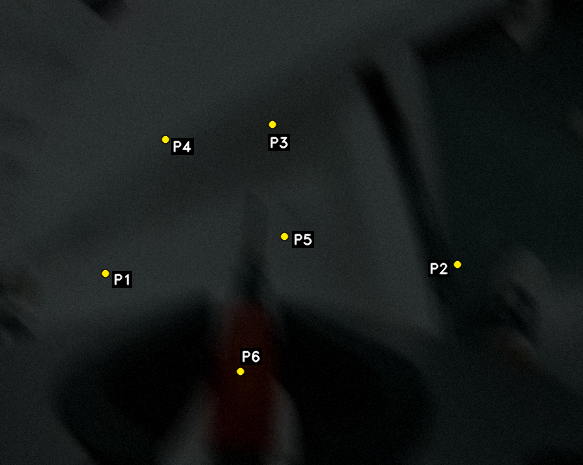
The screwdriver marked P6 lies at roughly 0.104 meters from the camera.
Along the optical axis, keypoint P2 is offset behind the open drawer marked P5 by 0.493 meters.
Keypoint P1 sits 0.373 meters from the camera.
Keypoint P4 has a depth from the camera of 0.109 meters.
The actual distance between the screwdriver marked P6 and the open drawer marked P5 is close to 0.130 meters.
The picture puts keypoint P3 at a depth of 0.238 meters.
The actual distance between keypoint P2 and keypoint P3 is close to 0.709 meters.
